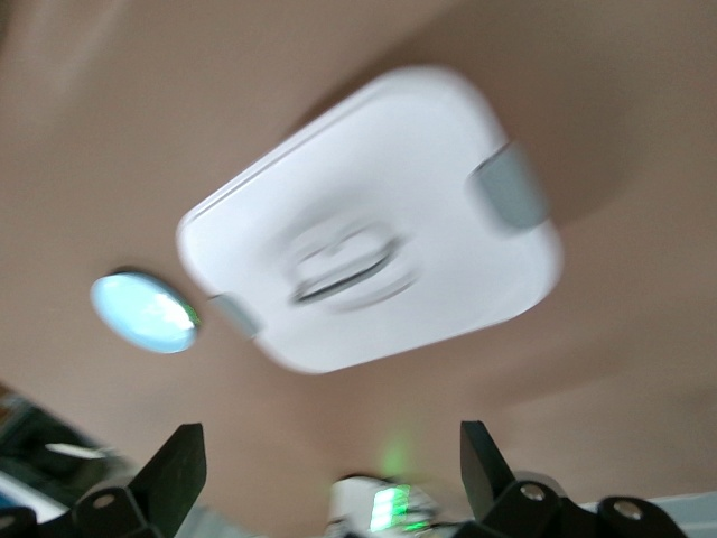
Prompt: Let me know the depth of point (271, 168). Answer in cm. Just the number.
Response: 35.9

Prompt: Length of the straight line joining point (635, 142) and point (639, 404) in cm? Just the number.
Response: 40.6

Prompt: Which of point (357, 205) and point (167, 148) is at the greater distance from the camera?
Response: point (167, 148)

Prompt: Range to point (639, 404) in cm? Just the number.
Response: 63.0

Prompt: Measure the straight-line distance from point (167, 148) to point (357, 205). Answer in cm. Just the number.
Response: 33.0

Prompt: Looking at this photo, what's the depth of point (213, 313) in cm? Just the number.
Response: 73.5

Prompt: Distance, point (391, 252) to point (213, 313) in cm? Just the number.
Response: 45.7

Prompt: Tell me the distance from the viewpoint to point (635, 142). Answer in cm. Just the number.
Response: 42.3

